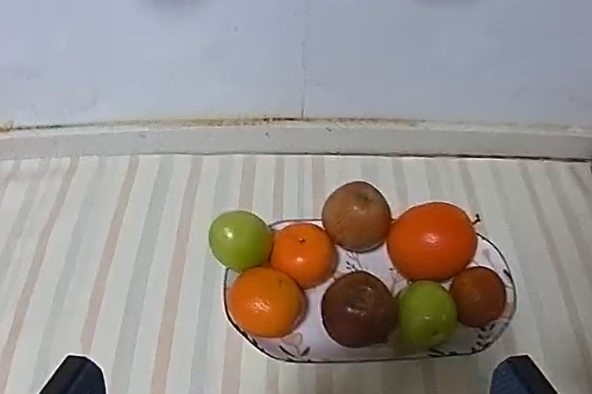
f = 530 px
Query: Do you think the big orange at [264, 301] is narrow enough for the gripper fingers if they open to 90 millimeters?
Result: Yes
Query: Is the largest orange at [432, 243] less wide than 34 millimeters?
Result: No
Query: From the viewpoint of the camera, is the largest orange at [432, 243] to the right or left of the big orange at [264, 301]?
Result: right
